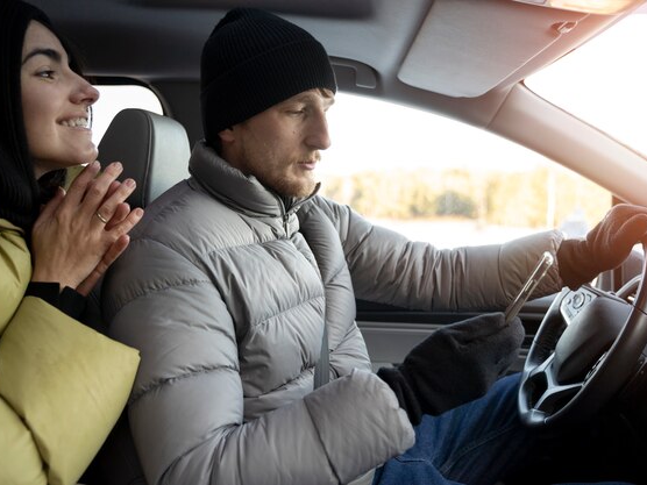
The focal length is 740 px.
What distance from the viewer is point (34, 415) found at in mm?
984

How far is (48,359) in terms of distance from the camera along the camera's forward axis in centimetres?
104

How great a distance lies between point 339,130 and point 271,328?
1.11m

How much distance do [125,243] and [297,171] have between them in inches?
16.2

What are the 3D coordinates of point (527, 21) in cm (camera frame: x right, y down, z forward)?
(46, -50, 167)

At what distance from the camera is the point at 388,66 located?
218cm

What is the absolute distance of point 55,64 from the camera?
133 centimetres

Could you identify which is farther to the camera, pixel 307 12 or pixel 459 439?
pixel 307 12

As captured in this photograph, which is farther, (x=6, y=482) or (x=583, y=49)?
(x=583, y=49)

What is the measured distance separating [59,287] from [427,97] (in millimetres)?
1371

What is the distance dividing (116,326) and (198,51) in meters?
1.27

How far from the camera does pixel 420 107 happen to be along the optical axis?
2.25 meters

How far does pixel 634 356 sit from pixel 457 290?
1.92 ft

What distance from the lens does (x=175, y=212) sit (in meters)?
1.38

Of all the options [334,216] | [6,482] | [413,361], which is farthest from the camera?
[334,216]

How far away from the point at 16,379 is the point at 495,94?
1543 mm

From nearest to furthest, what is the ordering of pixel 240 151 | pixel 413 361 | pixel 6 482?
pixel 6 482 < pixel 413 361 < pixel 240 151

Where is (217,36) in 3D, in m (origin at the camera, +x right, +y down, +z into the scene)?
(-0.22, -0.43, 1.53)

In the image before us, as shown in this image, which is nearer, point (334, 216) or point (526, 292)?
point (526, 292)

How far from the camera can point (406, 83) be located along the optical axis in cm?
220

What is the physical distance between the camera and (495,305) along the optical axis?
1832 millimetres

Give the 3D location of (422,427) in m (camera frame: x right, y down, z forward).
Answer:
(0.22, 0.41, 1.64)

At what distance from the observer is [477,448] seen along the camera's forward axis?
165cm
